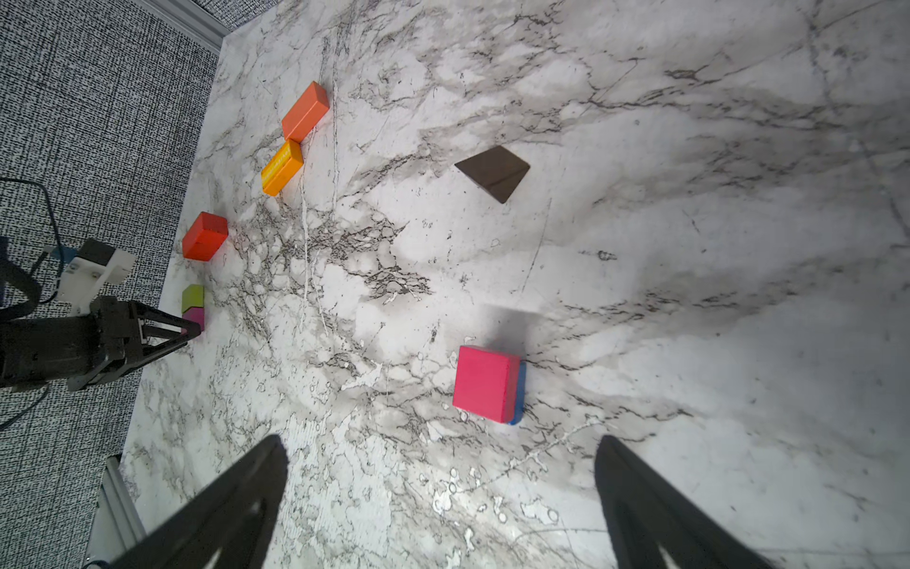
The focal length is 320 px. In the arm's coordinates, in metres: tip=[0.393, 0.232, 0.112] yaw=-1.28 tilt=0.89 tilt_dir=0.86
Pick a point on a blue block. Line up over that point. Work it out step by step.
Blue block: at (520, 394)
Spot straight below the gripper: (537, 410)
Gap right in the picture ≈ -0.007 m
Gap up in the picture ≈ 0.007 m
Picture right, in the arm's axes = (cos(yaw), sin(yaw)) = (cos(-1.28), sin(-1.28)) = (0.287, -0.958)
Picture up, in the arm's axes = (-sin(yaw), cos(yaw)) = (0.958, 0.287)
Move = gap right × picture right + gap up × picture up = -0.007 × (0.287, -0.958) + 0.007 × (0.958, 0.287) = (0.005, 0.009) m
Target = tip + move = (0.393, 0.232) + (0.005, 0.009) = (0.398, 0.241) m
Length of the move = √(0.005² + 0.009²) = 0.010 m
Lined up to begin with (within 0.02 m)? 0.010 < 0.02, so yes
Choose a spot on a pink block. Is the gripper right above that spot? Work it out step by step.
Pink block: at (485, 382)
Spot straight below the gripper: (537, 410)
Gap right in the picture ≈ -0.017 m
Gap up in the picture ≈ 0.014 m
Picture right, in the arm's axes = (cos(yaw), sin(yaw)) = (cos(-1.28), sin(-1.28)) = (0.287, -0.958)
Picture up, in the arm's axes = (-sin(yaw), cos(yaw)) = (0.958, 0.287)
Move = gap right × picture right + gap up × picture up = -0.017 × (0.287, -0.958) + 0.014 × (0.958, 0.287) = (0.009, 0.020) m
Target = tip + move = (0.393, 0.232) + (0.009, 0.020) = (0.402, 0.252) m
Length of the move = √(0.009² + 0.020²) = 0.022 m
Lined up (within 0.02 m)? 0.022 ≥ 0.02, so no
